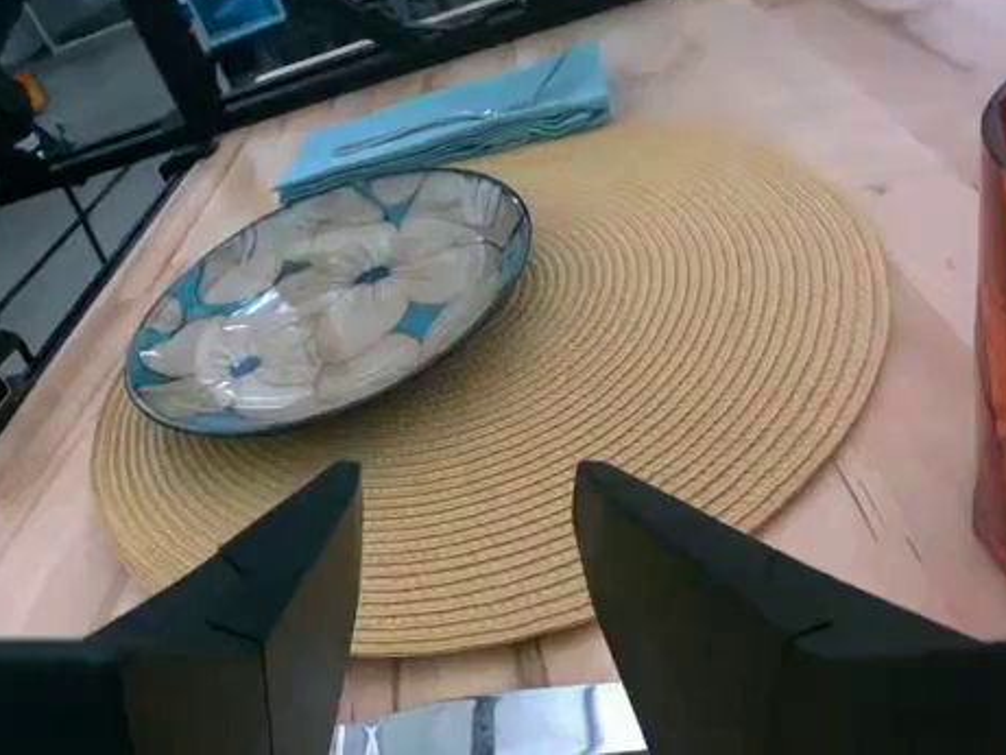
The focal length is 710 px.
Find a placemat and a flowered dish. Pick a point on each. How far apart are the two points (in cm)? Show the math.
Placemat: at (675, 352), depth ≈ 27.0 cm
Flowered dish: at (345, 289), depth ≈ 37.1 cm
Difference across the image ≈ 13.7 cm
Depth difference = 37.1 − 27.0 = 10.1 cm
Total distance = √(difference across the image² + depth difference²) = √(13.7² + 10.1²) = 17.0 cm
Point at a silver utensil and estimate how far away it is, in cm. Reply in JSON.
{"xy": [472, 114], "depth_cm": 48.1}
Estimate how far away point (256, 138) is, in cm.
67.5
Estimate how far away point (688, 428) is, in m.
0.240
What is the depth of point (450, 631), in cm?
21.2
